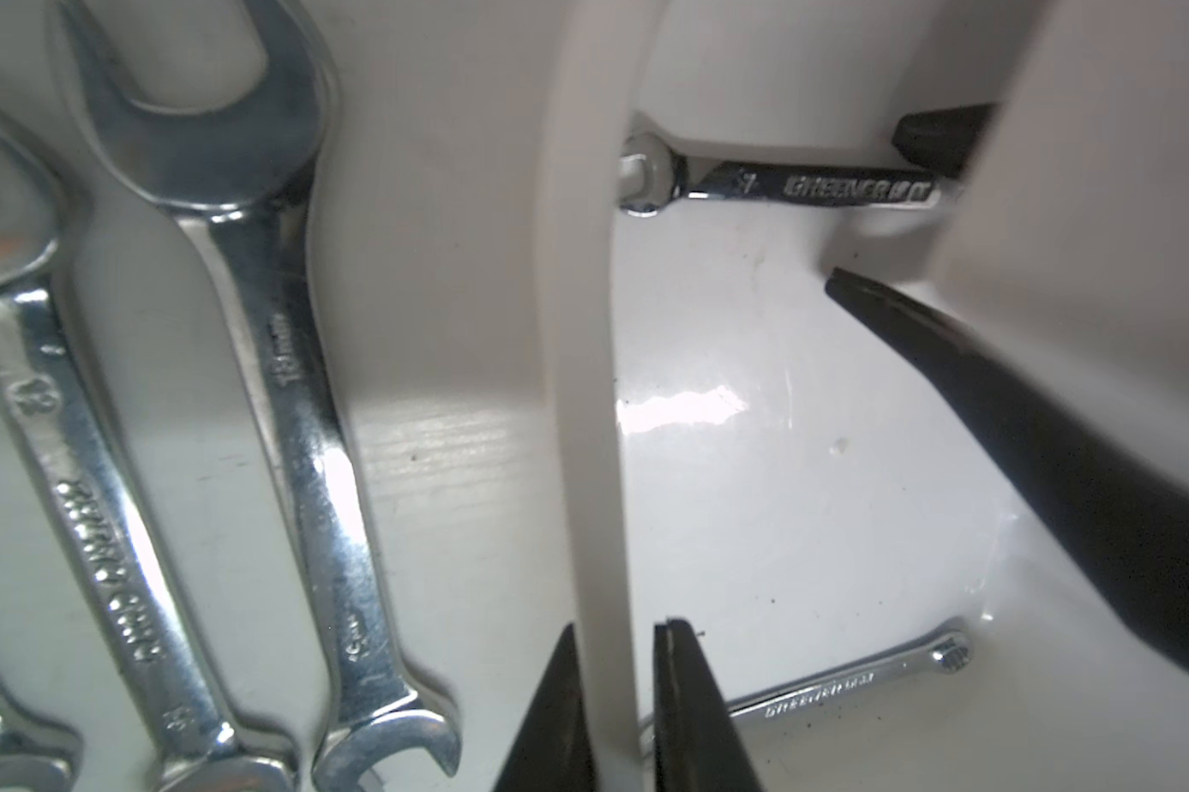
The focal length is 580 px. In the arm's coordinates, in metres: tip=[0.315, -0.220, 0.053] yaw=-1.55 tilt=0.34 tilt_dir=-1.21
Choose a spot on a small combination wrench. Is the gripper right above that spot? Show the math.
Small combination wrench: pixel (943, 651)
Spot straight below the gripper: (579, 490)
Offset right in the picture ≈ 0.123 m
Offset up in the picture ≈ -0.087 m
Picture right, in the arm's axes = (cos(yaw), sin(yaw)) = (cos(-1.55), sin(-1.55)) = (0.021, -1.000)
Picture up, in the arm's axes = (-sin(yaw), cos(yaw)) = (1.000, 0.021)
Move = offset right × picture right + offset up × picture up = 0.123 × (0.021, -1.000) + (-0.087) × (1.000, 0.021) = (-0.084, -0.125) m
Target = tip + move = (0.315, -0.220) + (-0.084, -0.125) = (0.231, -0.345) m
Distance to move = √((-0.084)² + (-0.125)²) = 0.151 m
Lined up (within 0.02 m)? 0.151 ≥ 0.02, so no
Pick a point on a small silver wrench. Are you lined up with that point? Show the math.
Small silver wrench: pixel (663, 176)
Spot straight below the gripper: (579, 490)
Offset right in the picture ≈ 0.017 m
Offset up in the picture ≈ 0.067 m
Picture right, in the arm's axes = (cos(yaw), sin(yaw)) = (cos(-1.55), sin(-1.55)) = (0.021, -1.000)
Picture up, in the arm's axes = (-sin(yaw), cos(yaw)) = (1.000, 0.021)
Move = offset right × picture right + offset up × picture up = 0.017 × (0.021, -1.000) + 0.067 × (1.000, 0.021) = (0.067, -0.016) m
Target = tip + move = (0.315, -0.220) + (0.067, -0.016) = (0.382, -0.236) m
Distance to move = √(0.067² + (-0.016)²) = 0.069 m
Lined up (within 0.02 m)? 0.069 ≥ 0.02, so no
